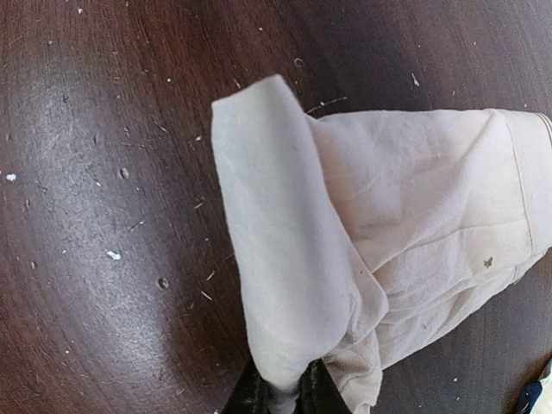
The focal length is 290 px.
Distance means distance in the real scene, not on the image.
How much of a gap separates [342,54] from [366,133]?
0.102 ft

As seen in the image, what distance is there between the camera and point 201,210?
0.091 m

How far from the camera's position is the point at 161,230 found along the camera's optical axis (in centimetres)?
8.8

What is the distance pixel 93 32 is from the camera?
0.077 meters

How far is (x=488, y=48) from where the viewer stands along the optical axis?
115 millimetres

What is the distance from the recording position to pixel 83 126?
0.079 meters

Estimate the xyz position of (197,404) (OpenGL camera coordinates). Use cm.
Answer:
(-3.3, -7.9, -9.5)

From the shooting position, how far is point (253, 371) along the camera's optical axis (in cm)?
7.4

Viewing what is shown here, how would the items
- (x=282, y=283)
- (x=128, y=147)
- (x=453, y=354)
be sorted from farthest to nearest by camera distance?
(x=453, y=354), (x=128, y=147), (x=282, y=283)

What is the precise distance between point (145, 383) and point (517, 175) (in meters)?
0.192

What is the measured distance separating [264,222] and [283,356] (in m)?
0.035

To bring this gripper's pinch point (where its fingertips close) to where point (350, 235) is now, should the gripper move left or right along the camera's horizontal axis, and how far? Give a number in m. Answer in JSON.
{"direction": "right", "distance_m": 0.022}

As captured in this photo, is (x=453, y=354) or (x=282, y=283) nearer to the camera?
(x=282, y=283)

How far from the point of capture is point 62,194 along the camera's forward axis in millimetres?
79

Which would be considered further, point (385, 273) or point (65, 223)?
point (385, 273)

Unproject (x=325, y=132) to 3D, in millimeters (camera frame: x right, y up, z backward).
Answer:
(15, 24, -92)

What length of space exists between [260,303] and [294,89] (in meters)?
0.069

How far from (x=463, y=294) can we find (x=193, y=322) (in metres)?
0.118

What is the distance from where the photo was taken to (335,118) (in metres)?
0.097

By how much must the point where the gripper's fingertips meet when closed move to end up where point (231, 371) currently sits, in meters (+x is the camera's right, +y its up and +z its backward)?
(-0.020, -0.008, -0.005)

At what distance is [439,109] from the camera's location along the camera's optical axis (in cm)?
10.8

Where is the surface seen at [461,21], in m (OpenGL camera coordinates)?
(0.093, 0.095, -0.110)

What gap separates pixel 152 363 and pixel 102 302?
29 millimetres

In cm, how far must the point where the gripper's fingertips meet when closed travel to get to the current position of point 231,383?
2.5

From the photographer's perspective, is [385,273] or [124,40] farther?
[385,273]

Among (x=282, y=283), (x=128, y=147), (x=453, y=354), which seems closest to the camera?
(x=282, y=283)

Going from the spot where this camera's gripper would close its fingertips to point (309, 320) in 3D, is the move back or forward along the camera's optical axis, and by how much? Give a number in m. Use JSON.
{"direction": "back", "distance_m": 0.028}
